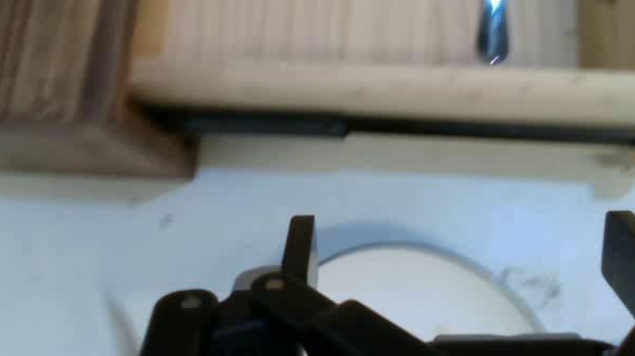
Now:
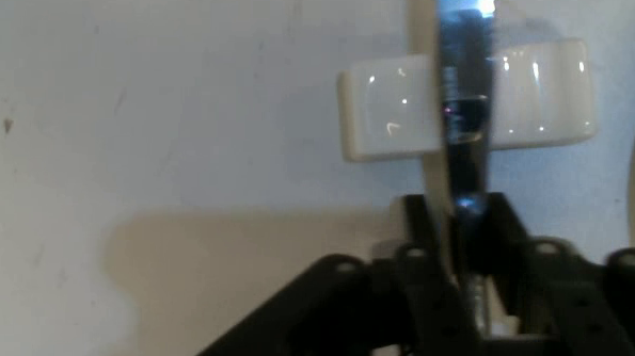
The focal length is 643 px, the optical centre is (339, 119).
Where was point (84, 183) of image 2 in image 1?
out of view
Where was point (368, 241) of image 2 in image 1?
out of view
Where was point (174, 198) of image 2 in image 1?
out of view
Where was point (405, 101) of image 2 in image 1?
out of view
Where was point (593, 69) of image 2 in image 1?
out of view
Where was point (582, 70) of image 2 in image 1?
out of view
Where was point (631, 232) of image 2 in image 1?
out of view
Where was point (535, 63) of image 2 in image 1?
out of view
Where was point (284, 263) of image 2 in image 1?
out of view
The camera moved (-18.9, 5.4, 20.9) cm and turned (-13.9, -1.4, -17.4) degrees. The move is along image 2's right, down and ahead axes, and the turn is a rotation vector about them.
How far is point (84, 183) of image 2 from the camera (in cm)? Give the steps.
Same point in image 1: out of view, so can't triangulate
Estimated depth ≈ 21.7 cm
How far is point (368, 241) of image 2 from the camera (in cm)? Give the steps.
Same point in image 1: out of view, so can't triangulate
Estimated depth ≈ 20.9 cm
